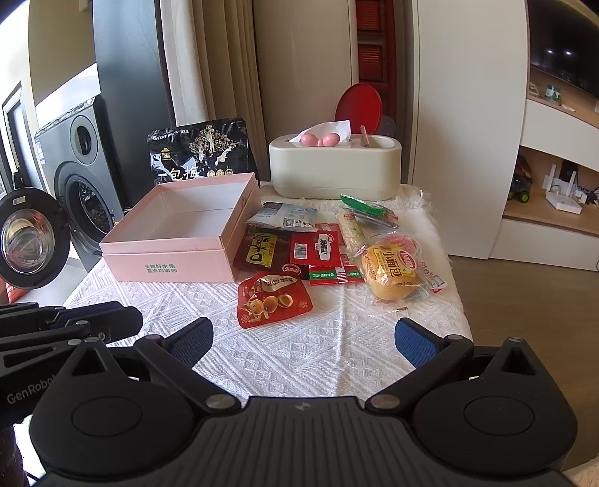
Estimate how far from the lens the point at 358,384 is. Measure in cm. Leave out the unit.
Answer:
22.0
How far does the point at 264,97 lie from the point of view of this shot, in cm? Leave out the unit.
Answer:
79.3
What distance is the point at 178,214 from the camera at, in cm? Leave out the unit.
Answer:
49.2
Estimate the camera's range to the point at 87,317. Measure in cm. Leave out the unit.
Answer:
11.0
Taking 11 cm as the threshold, is the point at 306,341 beyond it from the camera?
Answer:
yes
What's the range from the camera to the point at 443,256, in cm? Leave out the unit.
Answer:
35.2
How far do you reckon the point at 443,256 is from the point at 87,317, in cm? Leave out the unit.
Answer:
39.1
